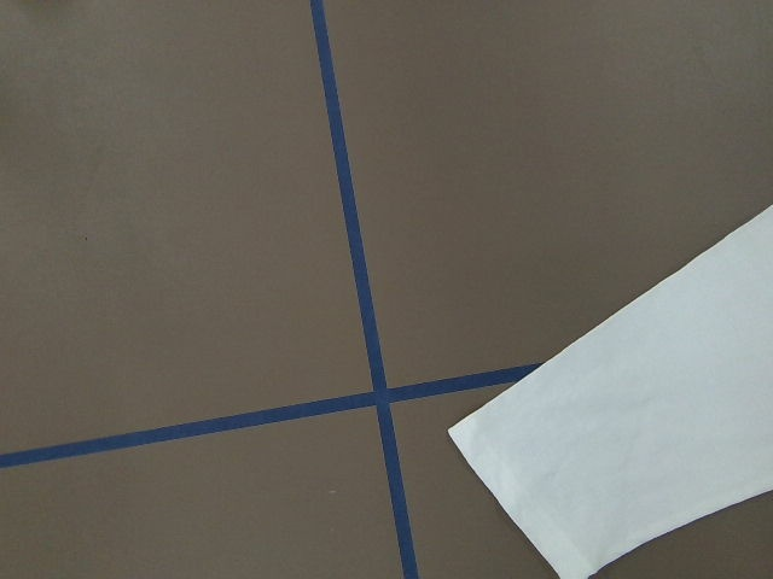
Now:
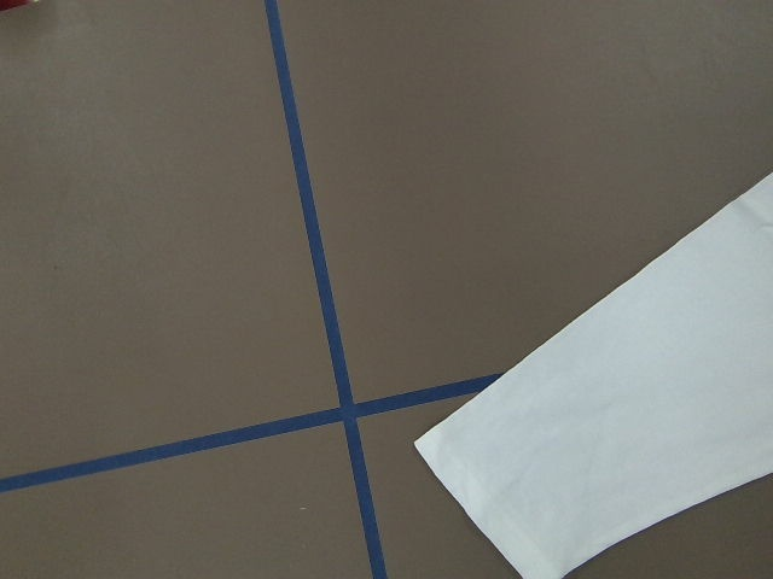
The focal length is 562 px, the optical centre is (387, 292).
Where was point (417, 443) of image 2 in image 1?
[451, 431]
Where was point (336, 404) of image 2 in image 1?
[369, 388]
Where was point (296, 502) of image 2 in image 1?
[326, 486]
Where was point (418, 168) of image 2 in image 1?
[460, 150]
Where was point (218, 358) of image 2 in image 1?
[249, 337]
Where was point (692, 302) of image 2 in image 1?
[738, 297]
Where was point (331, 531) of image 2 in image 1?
[361, 516]
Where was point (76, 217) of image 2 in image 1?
[108, 189]
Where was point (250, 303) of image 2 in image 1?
[284, 282]
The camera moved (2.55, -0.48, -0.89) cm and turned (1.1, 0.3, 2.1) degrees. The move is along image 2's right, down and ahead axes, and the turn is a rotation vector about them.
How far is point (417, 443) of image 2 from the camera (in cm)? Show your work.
Same point in image 1: (451, 431)
Lens distortion: small
With the camera's turn undone = (451, 431) rotated by (-1.1, -0.3, -2.1) degrees = (454, 440)
Parallax in x = 454 - 417 = 37 px
Pixels from centre = 454 - 387 = 67 px
Depth = (focal length × move right - pixels from centre × move ahead) / parallax = (562 × 2.55 - 67 × (-0.89)) / 37 = (1433.1 - (-59.63)) / 37 = 1492.73 / 37 = 40.3 cm
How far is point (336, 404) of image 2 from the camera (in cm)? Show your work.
Same point in image 1: (369, 388)
Lens distortion: small
With the camera's turn undone = (369, 388) rotated by (-1.1, -0.3, -2.1) degrees = (370, 400)
Parallax in x = 370 - 336 = 34 px
Pixels from centre = 370 - 387 = -17 px
Depth = (focal length × move right - pixels from centre × move ahead) / parallax = (562 × 2.55 - (-17) × (-0.89)) / 34 = (1433.1 - 15.13) / 34 = 1417.97 / 34 = 41.7 cm
